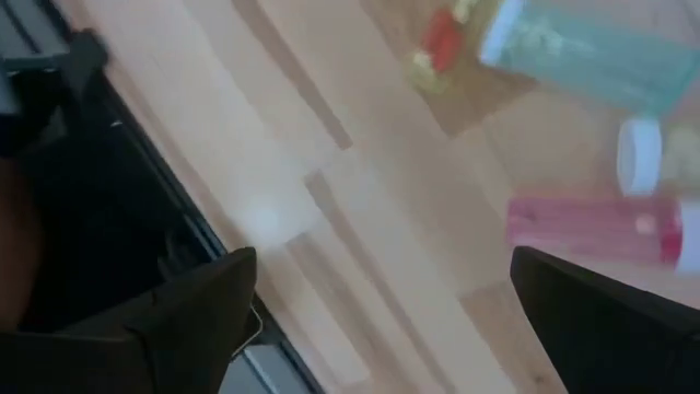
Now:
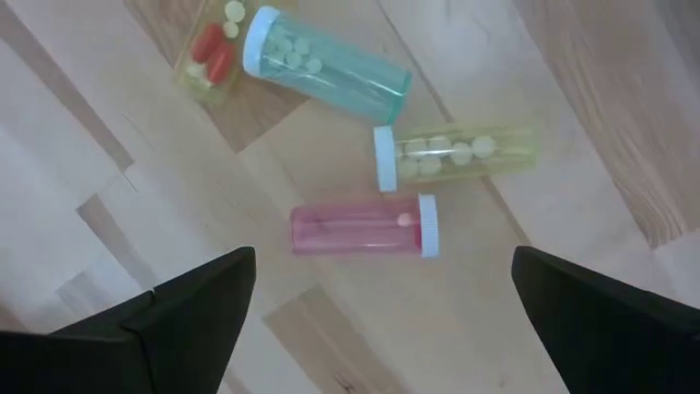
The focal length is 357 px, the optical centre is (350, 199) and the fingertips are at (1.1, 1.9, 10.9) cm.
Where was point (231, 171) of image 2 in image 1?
[444, 158]
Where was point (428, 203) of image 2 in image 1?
[693, 213]
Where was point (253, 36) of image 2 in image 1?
[497, 27]
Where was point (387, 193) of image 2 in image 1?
[635, 195]
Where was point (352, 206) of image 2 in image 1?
[579, 204]
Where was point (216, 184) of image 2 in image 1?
[426, 169]
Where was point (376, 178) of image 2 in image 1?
[617, 176]
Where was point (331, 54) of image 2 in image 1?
[583, 37]
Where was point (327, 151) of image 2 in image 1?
[556, 142]
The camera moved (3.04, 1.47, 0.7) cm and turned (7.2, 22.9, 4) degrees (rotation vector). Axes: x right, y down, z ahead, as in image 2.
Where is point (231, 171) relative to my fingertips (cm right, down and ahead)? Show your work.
Match in image 1: (444, 158)
Lens distortion: small
With the camera's turn undone = (444, 158) rotated by (-7.2, -22.9, -4) degrees = (297, 203)
Parallax in x = 297 − 231 = 66 px
Pixels from centre = 297 − 350 = -53 px
Depth = (focal length × move right − pixels from centre × move ahead) ÷ parallax = (357 × 3.04 − (-53) × 0.7) ÷ 66 = (1085.28 − (-37.1)) ÷ 66 = 1122.38 ÷ 66 = 17.0 cm
Right of the camera = (x − centre x) × depth ÷ focal length = (231 − 350) × 17.0 ÷ 357 = -5.7 cm
Down from the camera = (y − centre y) × depth ÷ focal length = (171 − 199) × 17.0 ÷ 357 = -1.3 cm
Offset = (right, down, depth) − fingertips = (-5.7, -1.3, 17.0) − (1.1, 1.9, 10.9) = (-6.8, -3.2, 6.1) cm
Between the fingers? no
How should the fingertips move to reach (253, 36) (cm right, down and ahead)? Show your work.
Match in image 1: (497, 27)
Lens distortion: small
With the camera's turn undone = (497, 27) rotated by (-7.2, -22.9, -4) degrees = (334, 85)
Parallax in x = 334 − 253 = 81 px
Pixels from centre = 334 − 350 = -16 px
Depth = (focal length × move right − pixels from centre × move ahead) ÷ parallax = (357 × 3.04 − (-16) × 0.7) ÷ 81 = (1085.28 − (-11.2)) ÷ 81 = 1096.48 ÷ 81 = 13.5 cm
Right of the camera = (x − centre x) × depth ÷ focal length = (253 − 350) × 13.5 ÷ 357 = -3.7 cm
Down from the camera = (y − centre y) × depth ÷ focal length = (36 − 199) × 13.5 ÷ 357 = -6.2 cm
Offset = (right, down, depth) − fingertips = (-3.7, -6.2, 13.5) − (1.1, 1.9, 10.9) = (-4.8, -8.1, 2.6) cm
Between the fingers? no
